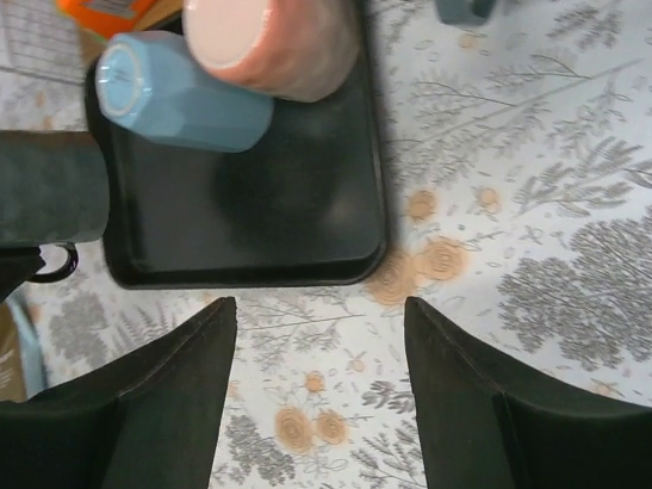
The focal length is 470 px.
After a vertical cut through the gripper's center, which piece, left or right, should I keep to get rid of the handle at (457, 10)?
Left
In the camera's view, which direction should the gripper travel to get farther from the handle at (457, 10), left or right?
Left
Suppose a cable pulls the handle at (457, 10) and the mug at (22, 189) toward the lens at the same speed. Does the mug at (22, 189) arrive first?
No
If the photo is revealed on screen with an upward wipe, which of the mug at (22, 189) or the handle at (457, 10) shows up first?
The mug
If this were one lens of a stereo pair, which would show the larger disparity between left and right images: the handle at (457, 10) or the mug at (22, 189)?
The handle
